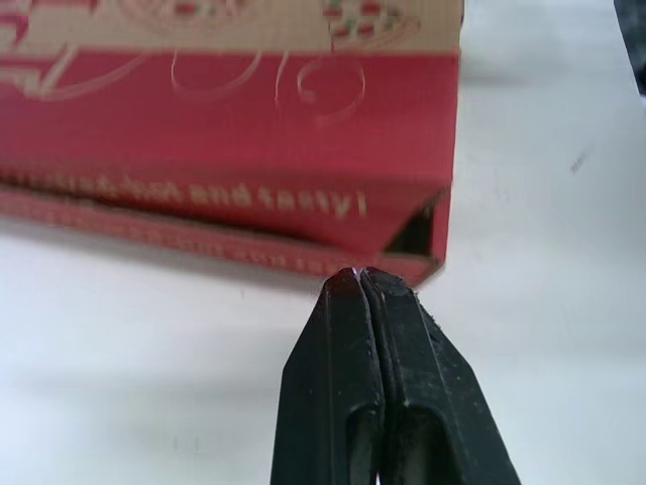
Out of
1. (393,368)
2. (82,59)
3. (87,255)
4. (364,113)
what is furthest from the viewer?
(87,255)

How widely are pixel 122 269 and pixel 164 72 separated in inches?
3.44

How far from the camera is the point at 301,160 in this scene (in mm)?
110

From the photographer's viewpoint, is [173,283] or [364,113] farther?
[173,283]

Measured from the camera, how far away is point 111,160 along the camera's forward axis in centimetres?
12.3

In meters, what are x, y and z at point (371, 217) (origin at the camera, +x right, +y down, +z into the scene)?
(0.014, -0.008, 0.120)

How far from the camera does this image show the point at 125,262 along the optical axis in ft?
0.575

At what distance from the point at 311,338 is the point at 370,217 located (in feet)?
0.190

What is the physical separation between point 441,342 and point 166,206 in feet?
0.362

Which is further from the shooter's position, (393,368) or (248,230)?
(248,230)

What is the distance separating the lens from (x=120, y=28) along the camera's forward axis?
14.7cm

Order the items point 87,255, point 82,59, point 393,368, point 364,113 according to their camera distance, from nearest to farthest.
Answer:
point 393,368 → point 364,113 → point 82,59 → point 87,255

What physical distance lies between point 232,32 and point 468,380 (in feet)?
0.437

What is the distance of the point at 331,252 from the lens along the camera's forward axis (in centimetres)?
14.0

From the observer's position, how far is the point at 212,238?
15.2 cm

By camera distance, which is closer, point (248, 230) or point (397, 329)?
point (397, 329)

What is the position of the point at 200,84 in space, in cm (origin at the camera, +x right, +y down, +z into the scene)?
(-4.0, -5.2, 12.9)

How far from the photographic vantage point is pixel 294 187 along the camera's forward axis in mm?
115

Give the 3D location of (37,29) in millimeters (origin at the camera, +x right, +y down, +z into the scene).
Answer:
(-110, -82, 151)

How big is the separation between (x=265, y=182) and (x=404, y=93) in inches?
1.90

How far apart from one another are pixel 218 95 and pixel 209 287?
0.272 ft

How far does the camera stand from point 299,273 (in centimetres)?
17.4

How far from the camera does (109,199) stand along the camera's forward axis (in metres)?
0.146
